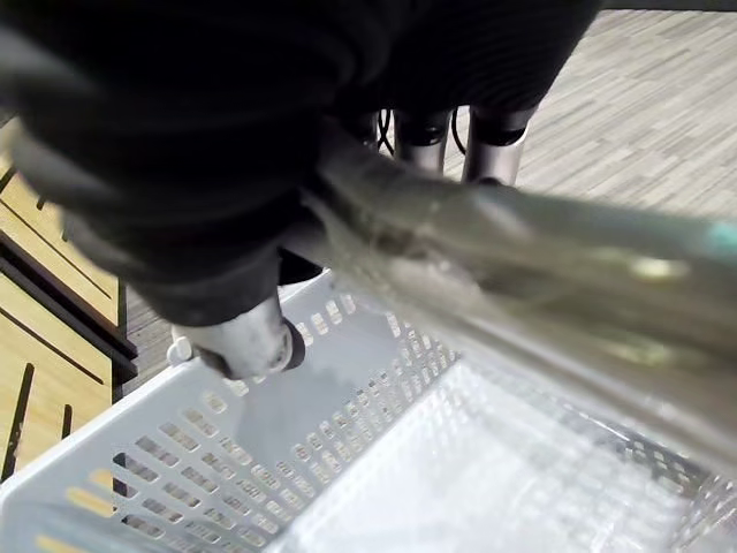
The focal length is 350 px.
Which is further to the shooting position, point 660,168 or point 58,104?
point 660,168

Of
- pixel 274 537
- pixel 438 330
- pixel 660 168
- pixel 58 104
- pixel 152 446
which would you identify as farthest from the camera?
pixel 660 168

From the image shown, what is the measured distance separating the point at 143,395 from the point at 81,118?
0.17 m

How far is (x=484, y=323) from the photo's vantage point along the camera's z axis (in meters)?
0.06

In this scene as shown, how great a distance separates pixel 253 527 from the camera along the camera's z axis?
0.796 ft

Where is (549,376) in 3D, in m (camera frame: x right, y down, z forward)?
(0.036, 0.016, 0.065)

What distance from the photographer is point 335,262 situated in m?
0.07

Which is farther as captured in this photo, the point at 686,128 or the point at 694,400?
the point at 686,128

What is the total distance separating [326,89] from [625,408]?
0.07 m

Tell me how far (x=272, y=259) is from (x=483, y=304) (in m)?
0.04

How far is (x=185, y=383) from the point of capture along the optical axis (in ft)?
0.64

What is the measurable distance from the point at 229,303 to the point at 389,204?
0.124 feet

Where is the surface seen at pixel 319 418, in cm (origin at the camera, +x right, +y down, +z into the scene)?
(-2.8, 9.1, 24.8)

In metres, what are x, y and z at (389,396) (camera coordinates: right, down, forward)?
(0.025, 0.090, 0.293)

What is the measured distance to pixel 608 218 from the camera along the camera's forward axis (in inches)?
2.37

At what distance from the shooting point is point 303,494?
26.4 centimetres

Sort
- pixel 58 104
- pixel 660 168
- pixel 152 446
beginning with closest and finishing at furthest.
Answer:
1. pixel 58 104
2. pixel 152 446
3. pixel 660 168

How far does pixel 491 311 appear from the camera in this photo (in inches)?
2.38

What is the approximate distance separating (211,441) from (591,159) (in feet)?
4.61

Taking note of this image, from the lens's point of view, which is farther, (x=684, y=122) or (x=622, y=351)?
(x=684, y=122)

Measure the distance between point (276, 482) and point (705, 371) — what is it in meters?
0.25

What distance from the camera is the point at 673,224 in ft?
0.20

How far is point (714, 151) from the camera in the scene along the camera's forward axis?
1091mm
